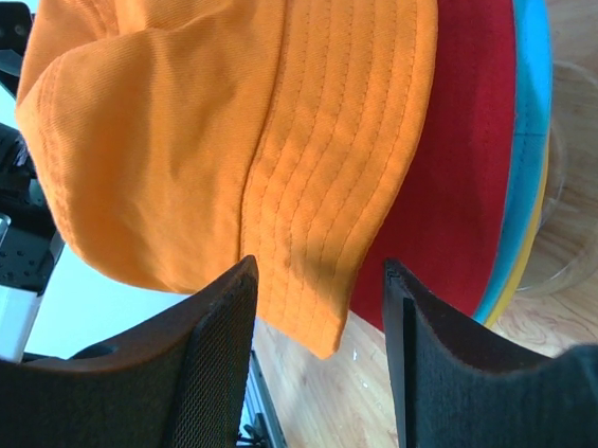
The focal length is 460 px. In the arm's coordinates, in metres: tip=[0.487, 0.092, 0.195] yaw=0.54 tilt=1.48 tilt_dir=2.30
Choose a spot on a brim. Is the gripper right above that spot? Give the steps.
Brim: at (438, 234)
Where the gripper would land: (332, 269)
Offset right in the picture ≈ 0.005 m
Offset up in the picture ≈ 0.019 m
Picture right, in the arm's axes = (cos(yaw), sin(yaw)) = (cos(0.54), sin(0.54)) = (0.858, 0.514)
Picture up, in the arm's axes = (-sin(yaw), cos(yaw)) = (-0.514, 0.858)
Move = offset right * picture right + offset up * picture up = 0.005 * (0.858, 0.514) + 0.019 * (-0.514, 0.858) = (-0.005, 0.019) m
Target = tip + move = (0.487, 0.092) + (-0.005, 0.019) = (0.482, 0.111) m
Distance to move = sqrt((-0.005)^2 + 0.019^2) = 0.01965 m
Lined up (within 0.02 m)? 0.01965 < 0.02, so yes
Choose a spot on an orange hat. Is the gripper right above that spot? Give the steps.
Orange hat: at (227, 78)
Where the gripper would land: (332, 269)
Offset right in the picture ≈ 0.009 m (as if seen from straight overhead; perspective puts the point's pixel left of the landing spot)
Offset up in the picture ≈ 0.059 m
Picture right, in the arm's axes = (cos(yaw), sin(yaw)) = (cos(0.54), sin(0.54)) = (0.858, 0.514)
Picture up, in the arm's axes = (-sin(yaw), cos(yaw)) = (-0.514, 0.858)
Move = offset right * picture right + offset up * picture up = 0.009 * (0.858, 0.514) + 0.059 * (-0.514, 0.858) = (-0.023, 0.055) m
Target = tip + move = (0.487, 0.092) + (-0.023, 0.055) = (0.464, 0.147) m
Distance to move = sqrt((-0.023)^2 + 0.055^2) = 0.060 m
Lined up (within 0.02 m)? 0.060 >= 0.02, so no
